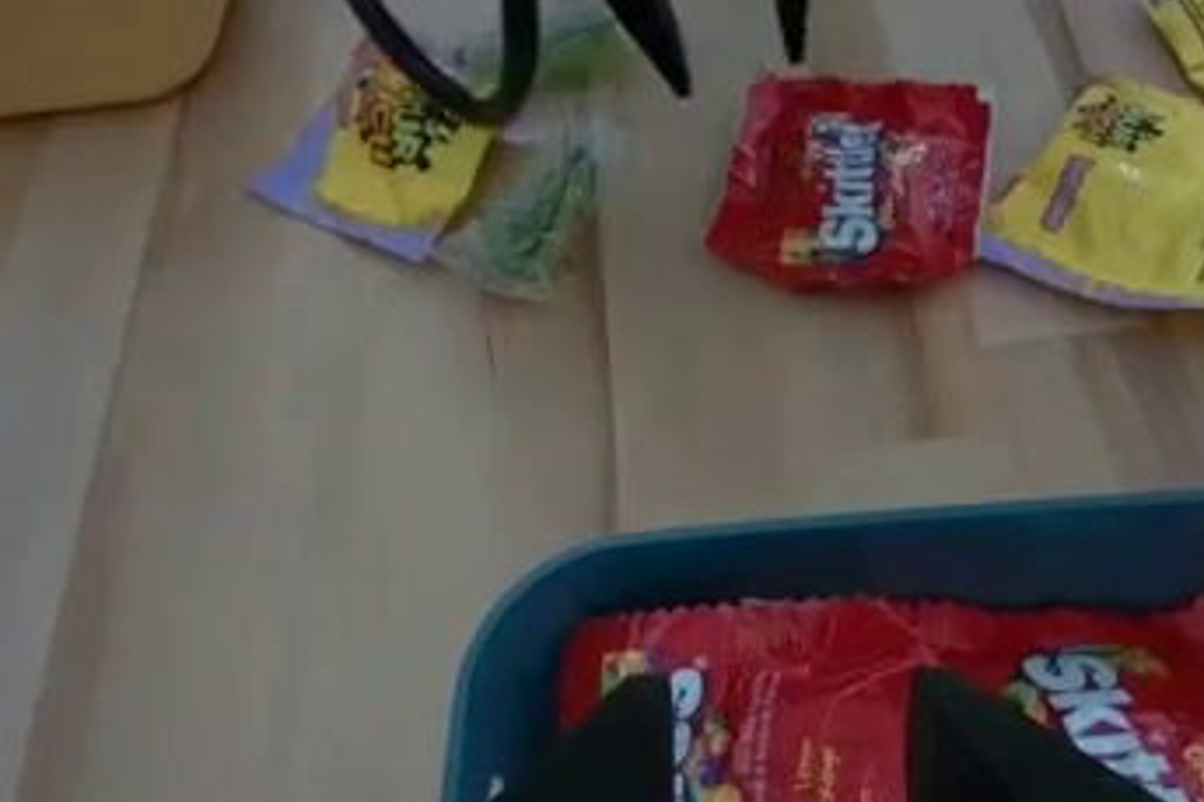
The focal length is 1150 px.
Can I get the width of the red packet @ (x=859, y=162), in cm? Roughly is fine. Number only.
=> 7
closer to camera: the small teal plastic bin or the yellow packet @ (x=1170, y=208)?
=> small teal plastic bin
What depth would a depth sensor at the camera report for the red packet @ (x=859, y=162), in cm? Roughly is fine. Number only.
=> 30
